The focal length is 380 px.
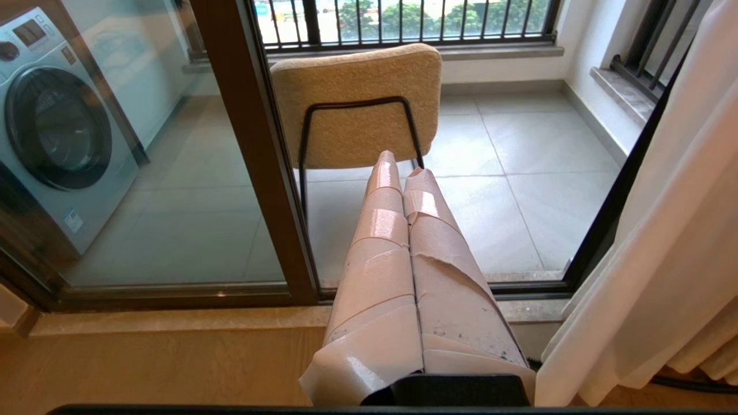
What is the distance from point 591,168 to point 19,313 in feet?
8.300

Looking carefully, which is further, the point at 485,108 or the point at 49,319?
the point at 485,108

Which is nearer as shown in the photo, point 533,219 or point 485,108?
point 533,219

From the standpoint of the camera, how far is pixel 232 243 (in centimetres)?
116.7

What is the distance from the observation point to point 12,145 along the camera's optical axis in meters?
0.898

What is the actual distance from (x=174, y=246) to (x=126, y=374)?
47.6cm

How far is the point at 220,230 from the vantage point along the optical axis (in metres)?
1.126

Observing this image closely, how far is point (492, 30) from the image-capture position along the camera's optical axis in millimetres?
2307

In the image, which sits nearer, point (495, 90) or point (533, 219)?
point (533, 219)

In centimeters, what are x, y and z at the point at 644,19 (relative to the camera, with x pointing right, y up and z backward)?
(136.5, 96.2, -180.7)

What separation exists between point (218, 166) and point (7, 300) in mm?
1026

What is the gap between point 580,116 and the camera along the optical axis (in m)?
2.200

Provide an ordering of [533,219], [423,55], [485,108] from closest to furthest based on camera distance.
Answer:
[423,55], [533,219], [485,108]

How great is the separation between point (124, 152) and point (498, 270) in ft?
4.312

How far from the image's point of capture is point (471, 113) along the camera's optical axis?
2.292 m

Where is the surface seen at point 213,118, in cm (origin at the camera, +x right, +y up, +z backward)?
(-35.7, 21.8, -84.4)

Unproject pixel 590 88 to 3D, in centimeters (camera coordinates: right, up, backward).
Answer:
(126.5, 71.9, -210.4)

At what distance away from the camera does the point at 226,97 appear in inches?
31.47

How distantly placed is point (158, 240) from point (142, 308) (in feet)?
1.305

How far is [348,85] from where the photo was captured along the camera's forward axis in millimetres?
1127

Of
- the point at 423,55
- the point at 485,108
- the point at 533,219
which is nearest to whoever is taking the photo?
the point at 423,55

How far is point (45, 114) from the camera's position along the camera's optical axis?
83.7cm

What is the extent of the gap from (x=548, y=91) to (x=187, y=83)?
2.310 meters
